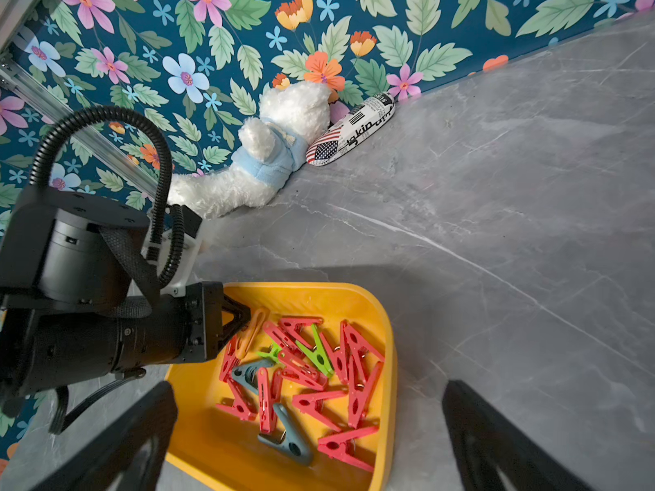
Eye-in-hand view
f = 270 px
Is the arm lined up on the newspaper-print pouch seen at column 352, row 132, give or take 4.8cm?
no

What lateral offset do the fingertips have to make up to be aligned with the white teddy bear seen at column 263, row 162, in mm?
60mm to the left.

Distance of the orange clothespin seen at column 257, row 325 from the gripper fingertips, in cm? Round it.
About 25cm straight-line.

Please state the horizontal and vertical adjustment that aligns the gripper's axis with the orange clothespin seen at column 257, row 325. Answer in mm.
Shift 57mm to the left and 152mm down.

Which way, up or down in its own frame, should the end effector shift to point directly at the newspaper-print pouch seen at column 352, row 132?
You'd move up.

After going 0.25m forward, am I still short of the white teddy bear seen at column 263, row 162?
yes

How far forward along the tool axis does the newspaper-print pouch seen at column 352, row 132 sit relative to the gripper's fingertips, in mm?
Looks like 387mm.

